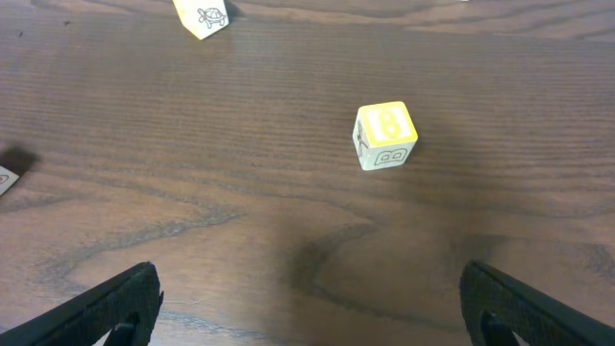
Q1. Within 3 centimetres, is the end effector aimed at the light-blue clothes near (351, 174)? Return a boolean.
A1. No light-blue clothes in view, so I can't say.

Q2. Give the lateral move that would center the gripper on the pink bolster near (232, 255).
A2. I can't tell, because I don't see any pink bolster.

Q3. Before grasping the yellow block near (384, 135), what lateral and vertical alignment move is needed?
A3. Right 4.7 centimetres / up 1.4 centimetres.

